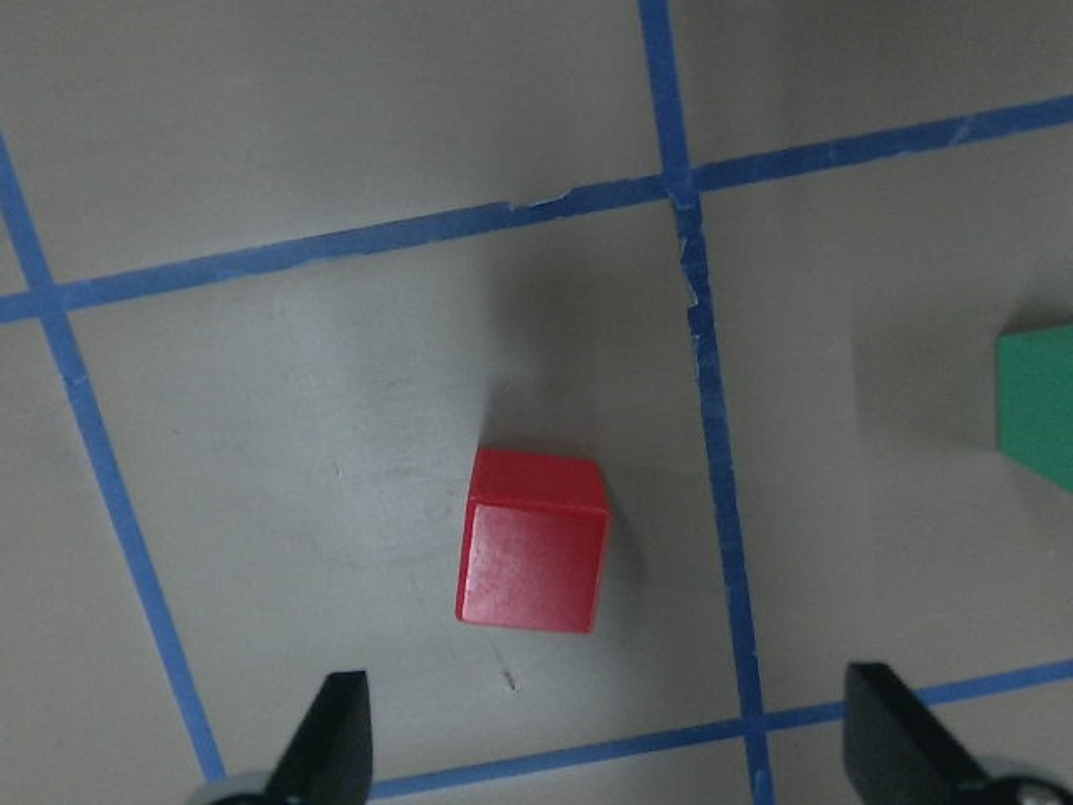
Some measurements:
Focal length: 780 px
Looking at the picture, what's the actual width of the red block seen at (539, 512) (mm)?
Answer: Something like 47 mm.
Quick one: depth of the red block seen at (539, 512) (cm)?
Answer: The depth is 26.2 cm.
